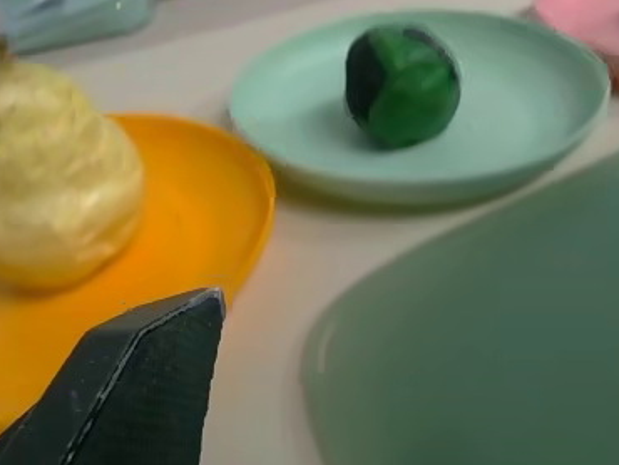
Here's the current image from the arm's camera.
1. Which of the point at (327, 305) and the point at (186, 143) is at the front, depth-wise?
The point at (327, 305).
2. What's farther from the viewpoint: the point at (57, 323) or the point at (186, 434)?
The point at (57, 323).
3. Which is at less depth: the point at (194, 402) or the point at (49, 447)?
The point at (49, 447).
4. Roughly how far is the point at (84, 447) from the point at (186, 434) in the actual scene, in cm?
~2.3 centimeters.
